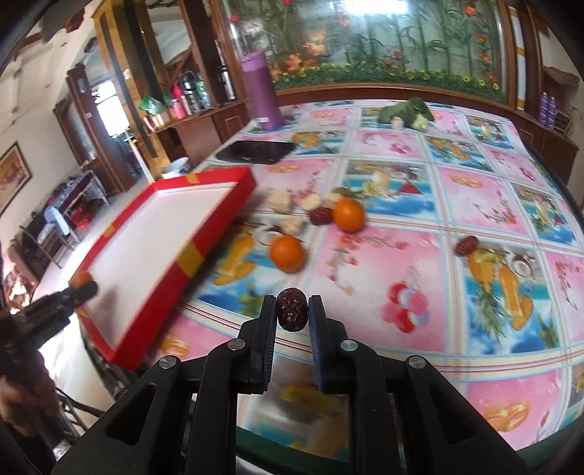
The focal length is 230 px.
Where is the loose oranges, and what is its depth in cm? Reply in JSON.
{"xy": [287, 253], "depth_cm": 19.2}
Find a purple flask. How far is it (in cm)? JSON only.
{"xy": [263, 91], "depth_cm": 45.9}
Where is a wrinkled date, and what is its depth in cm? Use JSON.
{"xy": [291, 308], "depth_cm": 11.6}
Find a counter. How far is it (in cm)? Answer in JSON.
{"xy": [475, 190], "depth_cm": 22.8}
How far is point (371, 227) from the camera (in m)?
0.23
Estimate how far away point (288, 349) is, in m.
0.16
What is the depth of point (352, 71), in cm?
101.1
